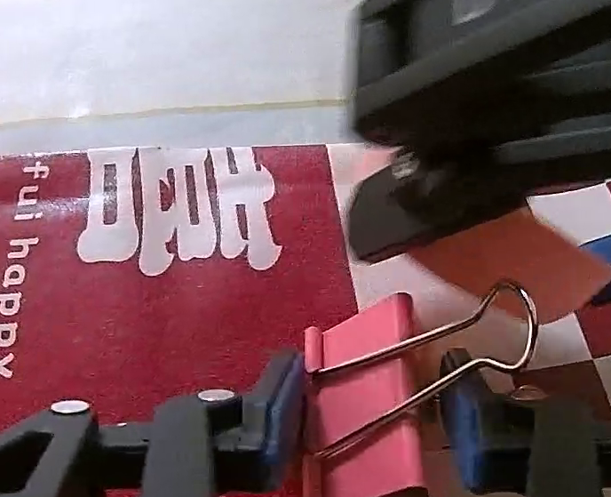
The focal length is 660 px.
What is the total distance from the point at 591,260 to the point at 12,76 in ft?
0.73

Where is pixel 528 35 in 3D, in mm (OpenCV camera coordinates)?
(22, -21, 61)

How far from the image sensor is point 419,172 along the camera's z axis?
10.5cm

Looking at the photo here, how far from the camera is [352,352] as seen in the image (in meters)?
0.15

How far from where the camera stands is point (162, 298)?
7.38 inches

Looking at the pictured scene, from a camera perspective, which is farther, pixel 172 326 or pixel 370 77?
pixel 172 326

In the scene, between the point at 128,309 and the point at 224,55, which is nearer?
the point at 128,309

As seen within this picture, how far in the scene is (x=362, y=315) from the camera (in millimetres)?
160

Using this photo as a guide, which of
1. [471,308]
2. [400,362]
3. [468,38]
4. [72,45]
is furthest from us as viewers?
[72,45]

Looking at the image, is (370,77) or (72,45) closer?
(370,77)

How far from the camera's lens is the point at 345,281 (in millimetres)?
197

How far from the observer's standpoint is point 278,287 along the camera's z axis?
0.19 m

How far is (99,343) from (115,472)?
0.276ft

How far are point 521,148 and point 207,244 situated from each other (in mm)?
126

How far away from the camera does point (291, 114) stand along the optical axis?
9.58 inches

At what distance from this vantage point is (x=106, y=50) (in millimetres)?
260

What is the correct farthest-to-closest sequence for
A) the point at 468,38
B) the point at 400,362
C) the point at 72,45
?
the point at 72,45
the point at 400,362
the point at 468,38

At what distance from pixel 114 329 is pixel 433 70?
0.13 metres

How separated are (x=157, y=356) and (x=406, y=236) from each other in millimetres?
88

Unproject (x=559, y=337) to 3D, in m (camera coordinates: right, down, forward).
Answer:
(0.076, 0.028, 0.190)

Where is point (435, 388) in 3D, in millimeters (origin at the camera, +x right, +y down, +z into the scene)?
(26, 29, 133)

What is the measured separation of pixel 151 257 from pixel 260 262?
33mm

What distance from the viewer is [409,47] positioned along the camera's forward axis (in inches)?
3.15
